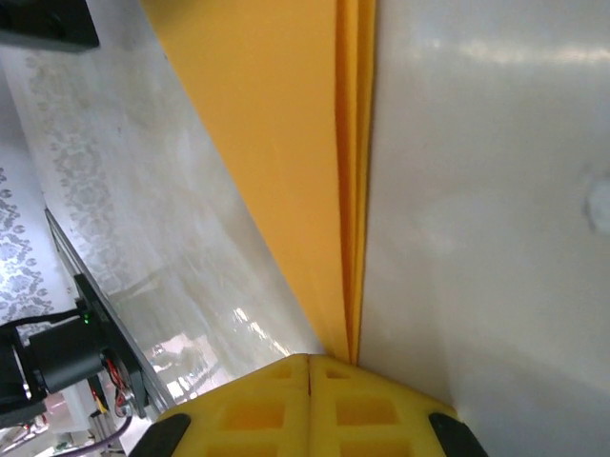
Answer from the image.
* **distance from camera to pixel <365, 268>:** 7.1cm
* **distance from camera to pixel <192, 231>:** 13.4cm
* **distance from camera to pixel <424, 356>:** 6.7cm
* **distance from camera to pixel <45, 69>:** 26.0cm
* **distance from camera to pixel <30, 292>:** 62.0cm
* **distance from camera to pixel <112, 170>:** 19.6cm
